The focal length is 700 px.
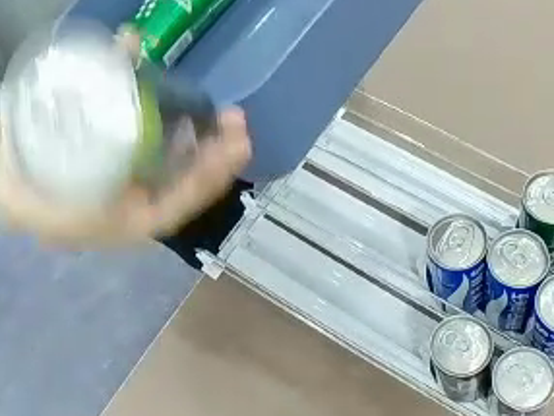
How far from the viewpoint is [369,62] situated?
0.51 m

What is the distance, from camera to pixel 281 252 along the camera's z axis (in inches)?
29.08

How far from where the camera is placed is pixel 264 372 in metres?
0.69

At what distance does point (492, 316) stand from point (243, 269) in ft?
0.88

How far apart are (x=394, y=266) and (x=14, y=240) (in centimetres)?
154.8

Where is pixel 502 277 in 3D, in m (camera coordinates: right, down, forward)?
(0.178, 0.055, 0.530)

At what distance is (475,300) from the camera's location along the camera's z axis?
2.028 ft

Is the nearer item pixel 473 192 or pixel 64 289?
pixel 473 192

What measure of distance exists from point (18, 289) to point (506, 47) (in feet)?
5.08

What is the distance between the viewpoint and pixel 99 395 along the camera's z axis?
5.525 feet

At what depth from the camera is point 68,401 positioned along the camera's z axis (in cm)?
169.8

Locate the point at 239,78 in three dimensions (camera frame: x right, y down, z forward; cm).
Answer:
(-3.1, -10.0, 53.6)

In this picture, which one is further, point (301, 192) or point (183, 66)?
point (301, 192)

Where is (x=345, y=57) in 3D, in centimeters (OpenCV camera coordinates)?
(4.6, -10.5, 47.7)

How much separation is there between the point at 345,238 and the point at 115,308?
1191 millimetres

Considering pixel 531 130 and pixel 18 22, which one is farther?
pixel 531 130

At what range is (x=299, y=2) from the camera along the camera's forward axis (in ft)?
1.83

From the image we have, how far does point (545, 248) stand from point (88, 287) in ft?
4.93

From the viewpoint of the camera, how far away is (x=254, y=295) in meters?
0.73

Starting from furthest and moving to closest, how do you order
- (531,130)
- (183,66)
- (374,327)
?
(531,130), (374,327), (183,66)

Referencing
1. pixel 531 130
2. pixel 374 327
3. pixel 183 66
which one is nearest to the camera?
pixel 183 66

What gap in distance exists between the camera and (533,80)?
0.76 metres
